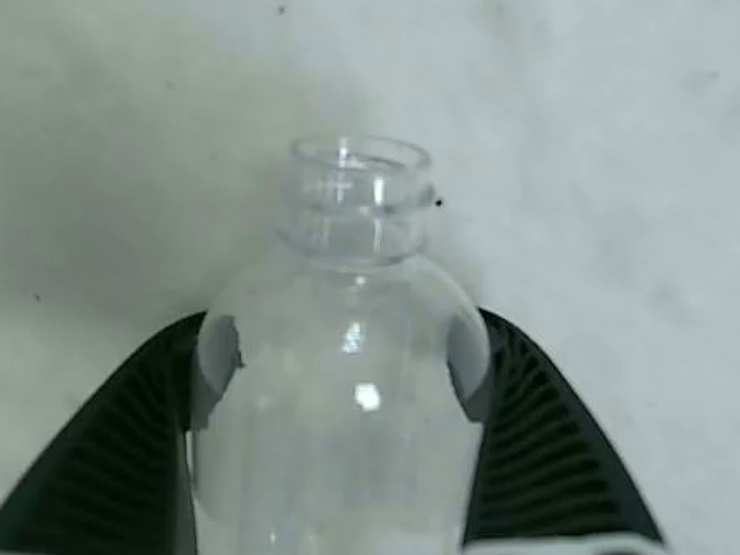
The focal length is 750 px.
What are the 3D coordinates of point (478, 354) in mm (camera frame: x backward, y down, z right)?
(-121, 12, 17)

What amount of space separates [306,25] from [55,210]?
5.3 centimetres

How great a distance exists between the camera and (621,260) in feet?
0.42

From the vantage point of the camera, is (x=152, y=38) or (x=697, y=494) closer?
(x=152, y=38)

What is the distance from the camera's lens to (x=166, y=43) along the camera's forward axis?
111 mm

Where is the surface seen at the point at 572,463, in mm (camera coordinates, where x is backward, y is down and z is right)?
(-98, 23, 26)

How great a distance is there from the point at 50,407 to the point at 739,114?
0.433 feet

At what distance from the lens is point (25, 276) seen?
13.1 cm

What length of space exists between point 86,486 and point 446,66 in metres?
0.08

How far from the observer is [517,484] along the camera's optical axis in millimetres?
95

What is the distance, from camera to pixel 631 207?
12.4 cm

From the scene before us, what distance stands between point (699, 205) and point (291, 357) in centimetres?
7.0

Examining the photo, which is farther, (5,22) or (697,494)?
(697,494)

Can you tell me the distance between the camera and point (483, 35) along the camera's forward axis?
11.0cm

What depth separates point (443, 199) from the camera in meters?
0.12

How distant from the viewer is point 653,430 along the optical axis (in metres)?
0.14
